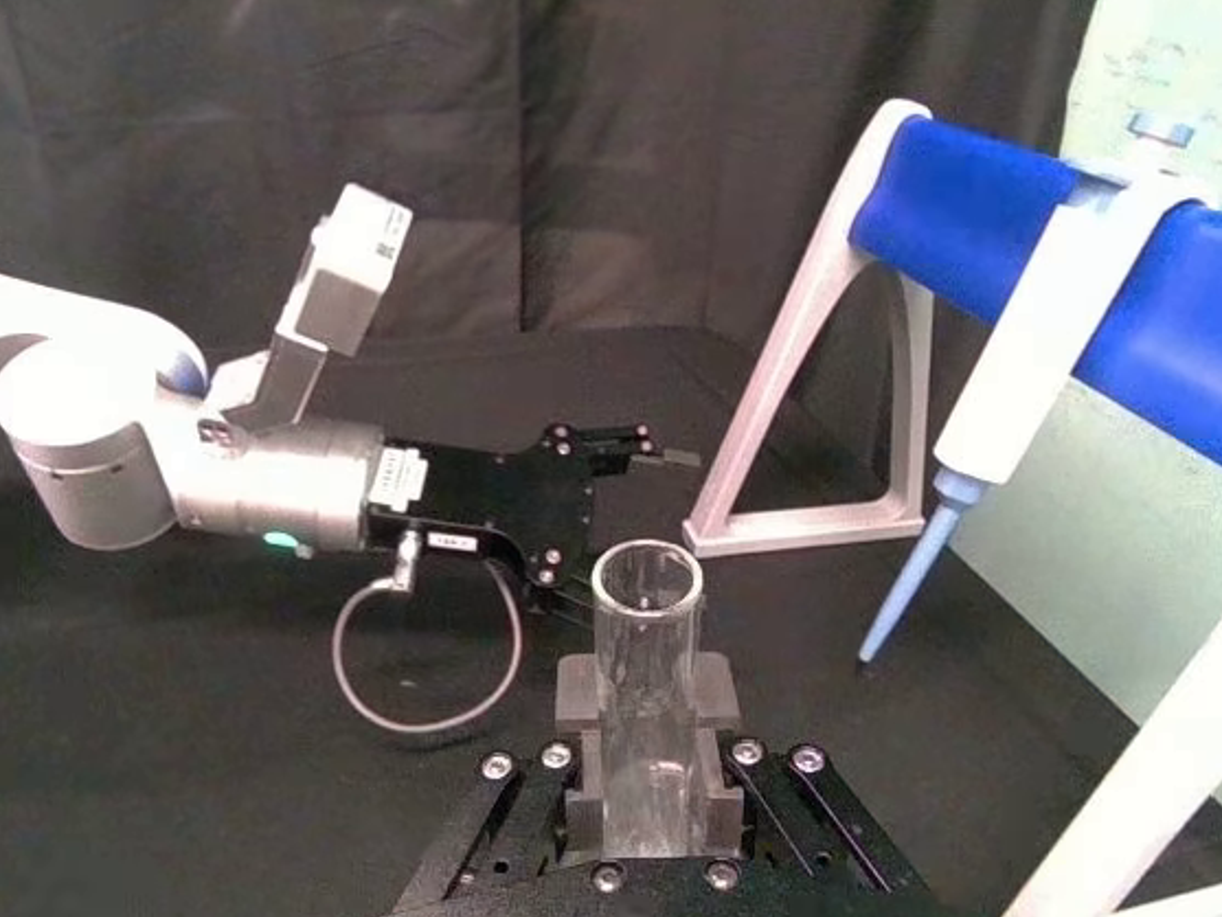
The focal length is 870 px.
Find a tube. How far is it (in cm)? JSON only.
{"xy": [646, 580], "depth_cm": 14.2}
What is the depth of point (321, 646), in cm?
44.7
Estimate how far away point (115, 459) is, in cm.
34.6
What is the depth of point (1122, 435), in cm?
75.6
